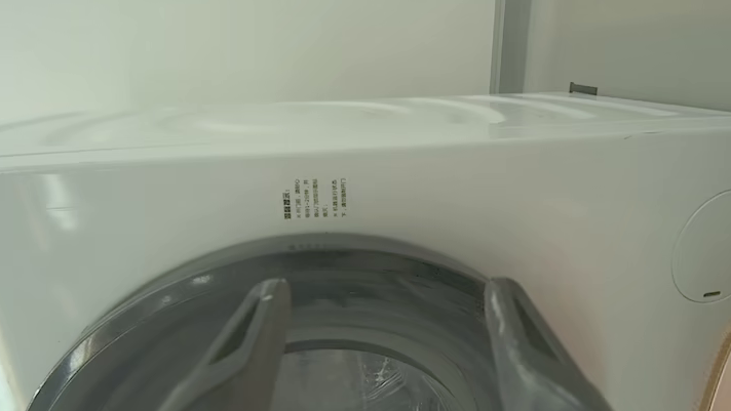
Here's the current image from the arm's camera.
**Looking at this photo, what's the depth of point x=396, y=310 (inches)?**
About 15.2 inches.

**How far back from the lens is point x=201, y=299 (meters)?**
0.366 meters.

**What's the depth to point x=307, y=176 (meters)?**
Its depth is about 0.376 meters.

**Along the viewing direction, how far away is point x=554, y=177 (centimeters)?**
That's 39.2 centimeters.

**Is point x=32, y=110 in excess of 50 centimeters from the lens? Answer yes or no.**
yes

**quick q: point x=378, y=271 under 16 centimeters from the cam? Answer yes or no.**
no

